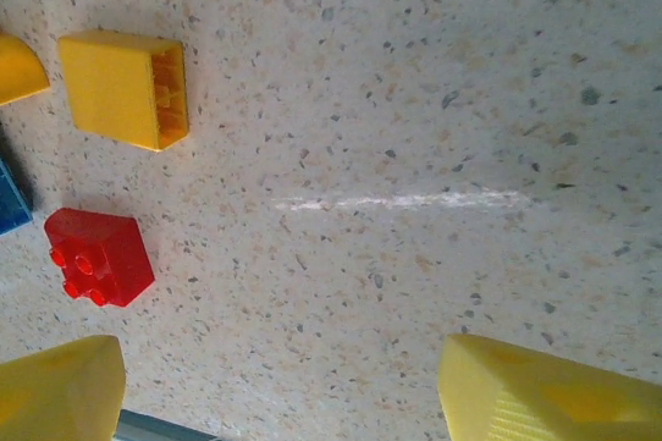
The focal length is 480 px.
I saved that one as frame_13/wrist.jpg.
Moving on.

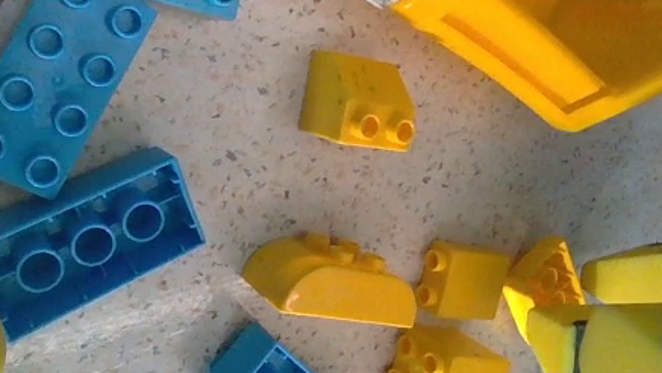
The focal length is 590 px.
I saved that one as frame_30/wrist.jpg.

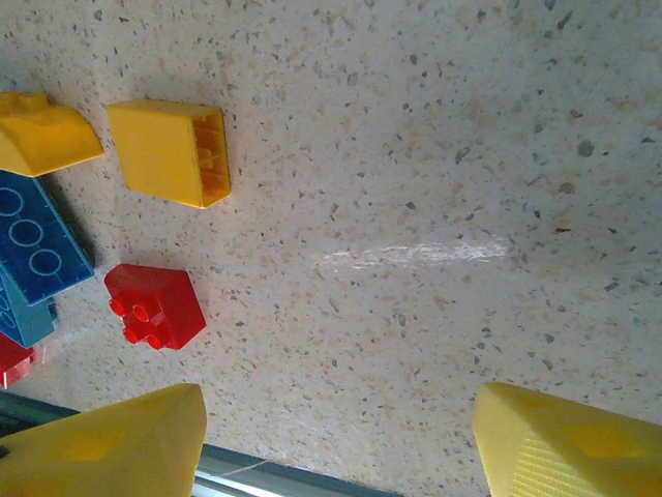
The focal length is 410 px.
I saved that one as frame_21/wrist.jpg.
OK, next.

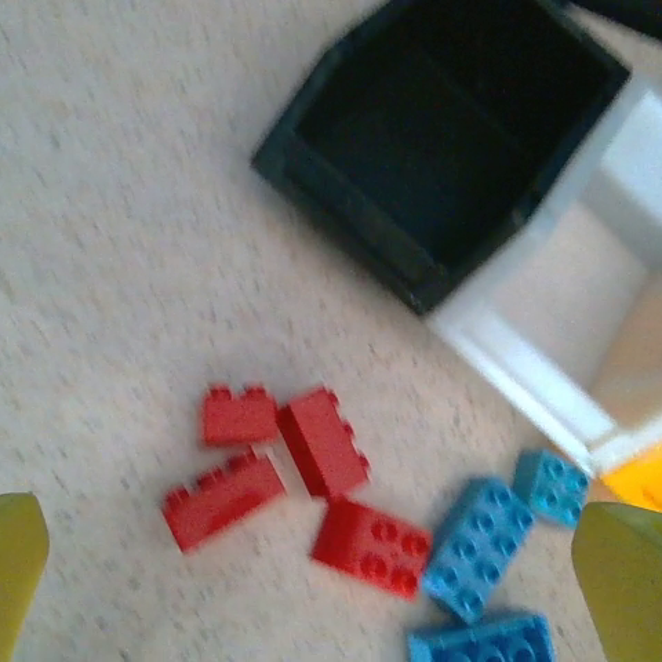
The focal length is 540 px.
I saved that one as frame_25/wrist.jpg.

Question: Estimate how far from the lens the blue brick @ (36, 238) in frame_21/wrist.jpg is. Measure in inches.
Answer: 7.6 inches.

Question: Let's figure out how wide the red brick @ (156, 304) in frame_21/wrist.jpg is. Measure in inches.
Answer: 1.4 inches.

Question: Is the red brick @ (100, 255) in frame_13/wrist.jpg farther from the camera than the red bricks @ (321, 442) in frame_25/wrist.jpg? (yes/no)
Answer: No.

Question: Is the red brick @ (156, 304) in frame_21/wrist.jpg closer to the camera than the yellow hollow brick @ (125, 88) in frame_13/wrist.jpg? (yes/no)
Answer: No.

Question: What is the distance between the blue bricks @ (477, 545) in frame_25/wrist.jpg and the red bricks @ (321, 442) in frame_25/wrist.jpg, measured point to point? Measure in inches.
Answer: 3.7 inches.

